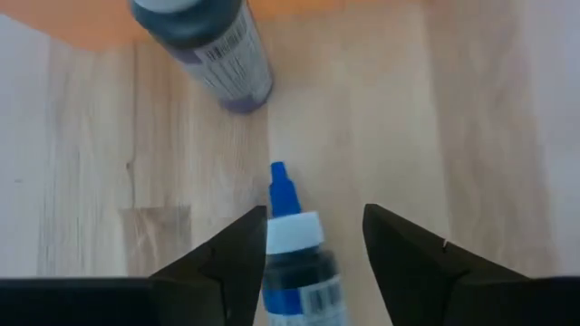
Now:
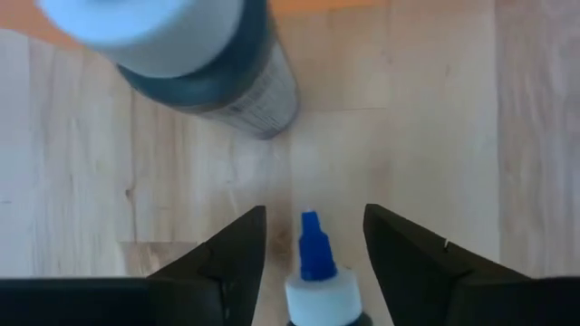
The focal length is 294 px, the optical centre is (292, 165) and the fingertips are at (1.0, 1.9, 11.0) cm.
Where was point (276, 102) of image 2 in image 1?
[250, 63]
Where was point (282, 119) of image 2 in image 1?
[258, 86]
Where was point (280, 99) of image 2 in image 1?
[253, 61]
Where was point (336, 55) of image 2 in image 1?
[303, 47]
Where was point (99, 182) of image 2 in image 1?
[103, 158]
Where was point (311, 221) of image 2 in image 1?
[279, 169]
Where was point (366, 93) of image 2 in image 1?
[328, 82]
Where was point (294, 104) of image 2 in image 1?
[267, 77]
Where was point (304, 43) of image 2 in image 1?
[277, 37]
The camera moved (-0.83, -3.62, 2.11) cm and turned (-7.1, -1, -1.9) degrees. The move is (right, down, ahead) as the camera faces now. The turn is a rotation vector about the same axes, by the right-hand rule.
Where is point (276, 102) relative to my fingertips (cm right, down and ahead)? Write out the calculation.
Match in image 1: (250, 63)
Lens distortion: small
Corrected for the turn = (250, 63) rotated by (7.1, 1, 1.9) degrees = (257, 19)
Disparity in y = 19 - 102 = -83 px
Pixels from centre = 19 - 165 = -146 px
Depth = (focal length · move down - pixels from centre · move ahead) / disparity = (294 · (-3.62) - (-146) · 2.11) / (-83) = (-1064.28 - (-308.06)) / (-83) = -756.22 / (-83) = 9.1 cm
Right of the camera = (x - centre x) · depth / focal length = (276 - 292) · 9.1 / 294 = -0.5 cm
Down from the camera = (y - centre y) · depth / focal length = (102 - 165) · 9.1 / 294 = -1.9 cm
Offset = (right, down, depth) - fingertips = (-0.5, -1.9, 9.1) - (1.0, 1.9, 11.0) = (-1.5, -3.8, -1.9) cm
Between the fingers? no
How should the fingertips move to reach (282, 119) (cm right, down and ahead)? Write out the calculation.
Match in image 1: (258, 86)
Lens distortion: small
Corrected for the turn = (258, 86) rotated by (7.1, 1, 1.9) degrees = (265, 45)
Disparity in y = 45 - 119 = -74 px
Pixels from centre = 45 - 165 = -120 px
Depth = (focal length · move down - pixels from centre · move ahead) / disparity = (294 · (-3.62) - (-120) · 2.11) / (-74) = (-1064.28 - (-253.2)) / (-74) = -811.08 / (-74) = 11.0 cm
Right of the camera = (x - centre x) · depth / focal length = (282 - 292) · 11.0 / 294 = -0.4 cm
Down from the camera = (y - centre y) · depth / focal length = (119 - 165) · 11.0 / 294 = -1.7 cm
Offset = (right, down, depth) - fingertips = (-0.4, -1.7, 11.0) - (1.0, 1.9, 11.0) = (-1.4, -3.6, 0.0) cm
Between the fingers? no
